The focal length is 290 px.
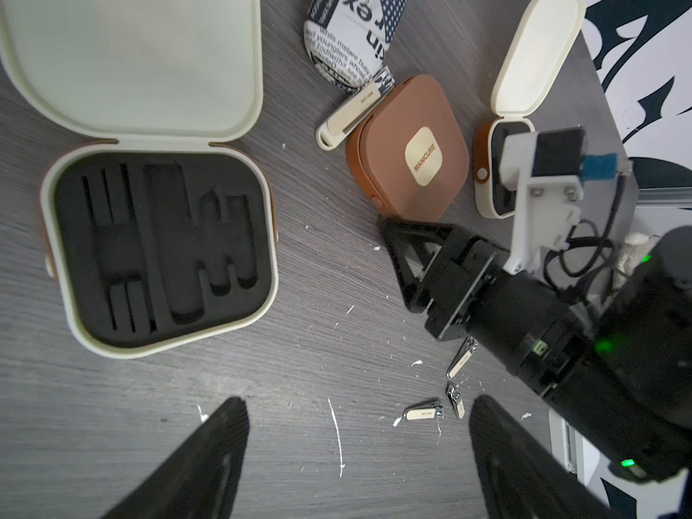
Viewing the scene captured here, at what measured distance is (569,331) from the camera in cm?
15.9

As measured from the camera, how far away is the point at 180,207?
0.173 metres

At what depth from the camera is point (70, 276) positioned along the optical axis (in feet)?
0.488

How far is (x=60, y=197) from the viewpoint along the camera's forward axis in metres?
0.144

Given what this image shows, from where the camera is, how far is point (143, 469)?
0.187 m

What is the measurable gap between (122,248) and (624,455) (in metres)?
0.276

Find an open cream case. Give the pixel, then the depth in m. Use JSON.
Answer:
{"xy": [133, 67], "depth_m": 0.143}

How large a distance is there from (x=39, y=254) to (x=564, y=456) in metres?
0.764

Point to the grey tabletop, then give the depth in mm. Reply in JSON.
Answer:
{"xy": [20, 404], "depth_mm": 154}

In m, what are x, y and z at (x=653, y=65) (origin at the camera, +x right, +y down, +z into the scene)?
(0.522, -0.309, 0.470)

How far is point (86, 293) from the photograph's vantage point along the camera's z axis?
6.00 inches

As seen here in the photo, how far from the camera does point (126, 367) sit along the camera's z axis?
176mm

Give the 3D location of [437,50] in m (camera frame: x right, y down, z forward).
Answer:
(0.091, -0.194, 0.280)

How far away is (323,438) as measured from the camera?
0.855ft

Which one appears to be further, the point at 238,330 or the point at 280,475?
the point at 280,475

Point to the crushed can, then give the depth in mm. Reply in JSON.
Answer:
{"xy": [348, 41], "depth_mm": 192}

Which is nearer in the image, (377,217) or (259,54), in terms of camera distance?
(259,54)

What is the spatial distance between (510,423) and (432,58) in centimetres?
30.4

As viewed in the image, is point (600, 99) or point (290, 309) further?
point (600, 99)

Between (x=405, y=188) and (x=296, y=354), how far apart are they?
0.156m

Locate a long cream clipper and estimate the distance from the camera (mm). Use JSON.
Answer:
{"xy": [346, 116], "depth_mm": 222}
